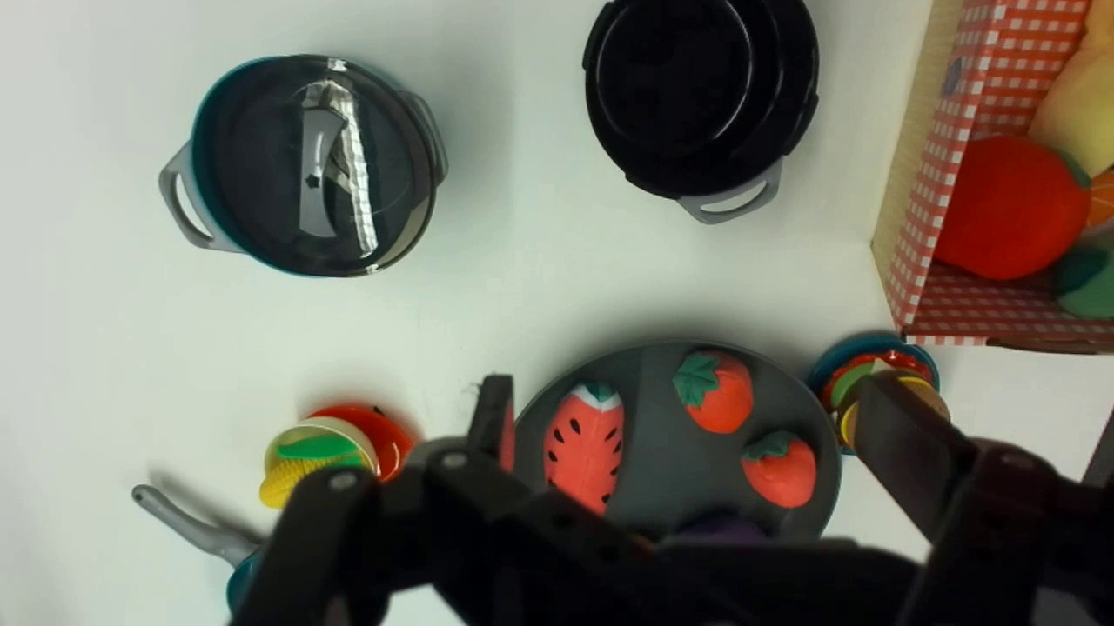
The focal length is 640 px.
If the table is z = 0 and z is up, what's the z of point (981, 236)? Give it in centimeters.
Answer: ~7.1 centimetres
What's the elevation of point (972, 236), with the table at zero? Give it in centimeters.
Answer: ~6.9 centimetres
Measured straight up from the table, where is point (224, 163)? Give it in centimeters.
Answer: ~8.4 centimetres
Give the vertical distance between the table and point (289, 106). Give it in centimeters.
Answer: ~8.8 centimetres
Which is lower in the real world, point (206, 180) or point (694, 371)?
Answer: point (694, 371)
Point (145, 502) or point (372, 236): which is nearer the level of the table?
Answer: point (145, 502)
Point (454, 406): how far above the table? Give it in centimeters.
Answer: ~0.0 centimetres
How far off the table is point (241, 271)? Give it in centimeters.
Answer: ~0.0 centimetres
